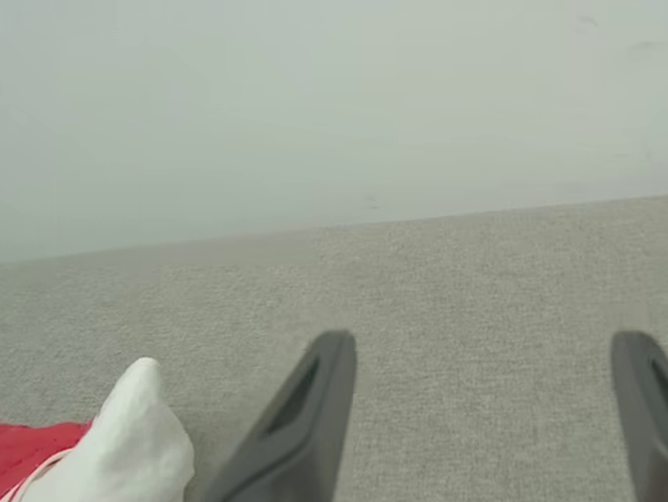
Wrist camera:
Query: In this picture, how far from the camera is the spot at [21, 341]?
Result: about 44.3 cm
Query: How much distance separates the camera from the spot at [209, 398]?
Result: about 34.6 cm
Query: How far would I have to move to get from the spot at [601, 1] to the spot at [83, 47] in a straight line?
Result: about 46.1 cm
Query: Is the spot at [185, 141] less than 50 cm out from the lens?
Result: no
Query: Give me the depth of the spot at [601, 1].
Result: about 53.4 cm
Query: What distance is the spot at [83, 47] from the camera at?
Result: about 65.6 cm
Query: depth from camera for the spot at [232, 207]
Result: about 70.9 cm
